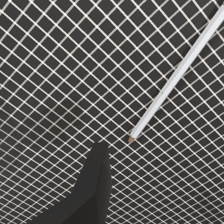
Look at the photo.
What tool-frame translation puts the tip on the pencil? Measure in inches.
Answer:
0.7 in right / 0.4 in up / 3.9 in forward
